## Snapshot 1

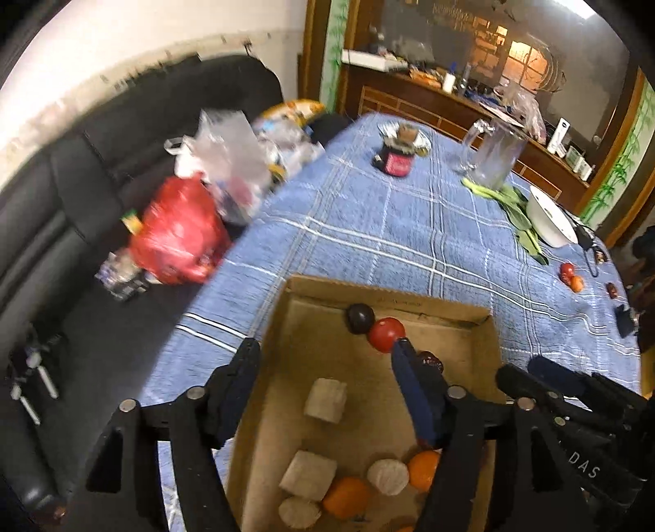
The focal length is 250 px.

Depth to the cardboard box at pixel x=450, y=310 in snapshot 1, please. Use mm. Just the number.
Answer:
215
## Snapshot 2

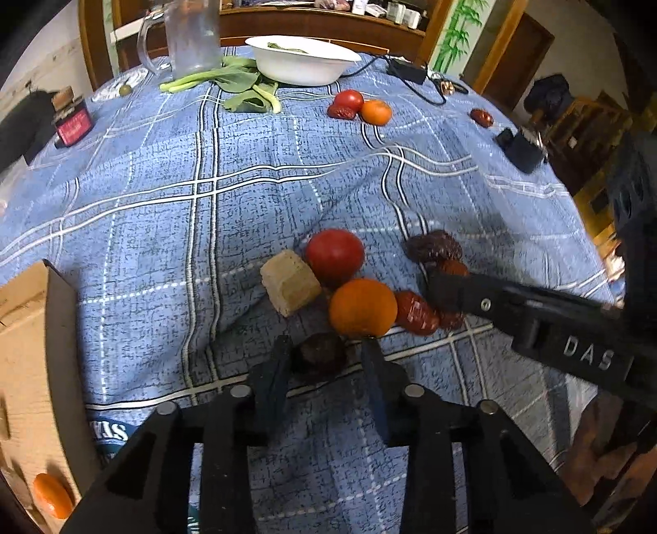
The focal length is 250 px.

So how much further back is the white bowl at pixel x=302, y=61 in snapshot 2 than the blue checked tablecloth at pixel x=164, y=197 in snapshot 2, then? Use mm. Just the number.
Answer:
50
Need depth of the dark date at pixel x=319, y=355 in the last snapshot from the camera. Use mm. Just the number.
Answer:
109
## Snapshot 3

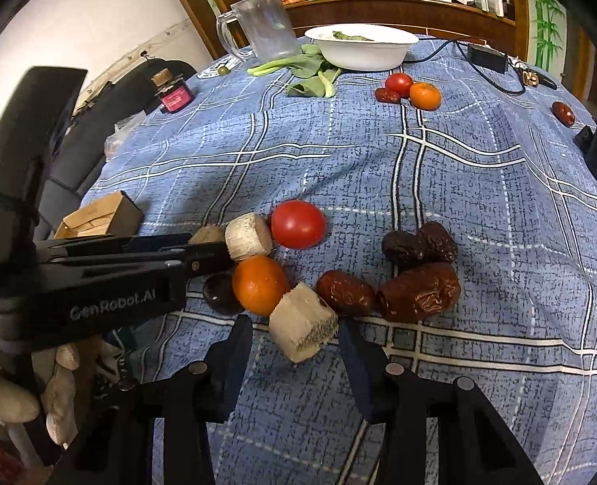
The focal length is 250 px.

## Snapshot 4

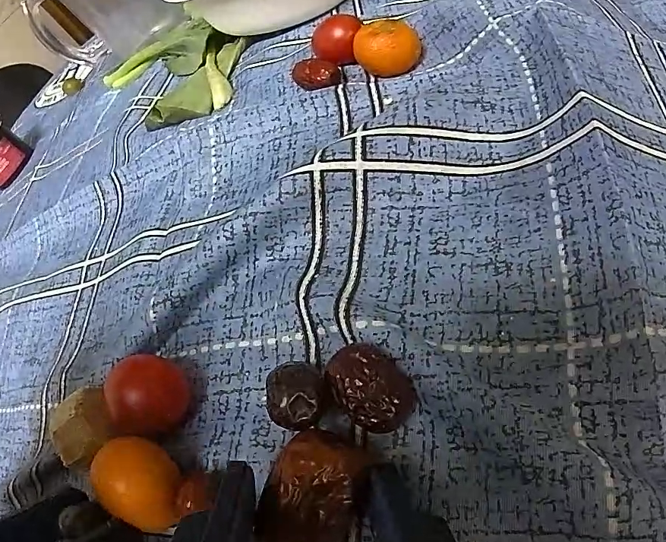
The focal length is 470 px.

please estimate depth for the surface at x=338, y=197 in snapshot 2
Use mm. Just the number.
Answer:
160
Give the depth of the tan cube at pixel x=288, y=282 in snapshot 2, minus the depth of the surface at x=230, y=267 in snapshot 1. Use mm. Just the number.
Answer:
-127
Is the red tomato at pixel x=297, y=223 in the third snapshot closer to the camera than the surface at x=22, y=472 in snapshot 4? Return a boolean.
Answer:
true
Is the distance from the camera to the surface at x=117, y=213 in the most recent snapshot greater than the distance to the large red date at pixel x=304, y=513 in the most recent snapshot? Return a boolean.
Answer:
true
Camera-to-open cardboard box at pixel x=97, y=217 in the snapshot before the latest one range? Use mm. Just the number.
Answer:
238
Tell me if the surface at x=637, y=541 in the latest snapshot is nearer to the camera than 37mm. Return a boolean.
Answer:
false
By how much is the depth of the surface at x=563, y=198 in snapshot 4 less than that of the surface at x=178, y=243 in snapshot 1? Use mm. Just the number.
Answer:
361
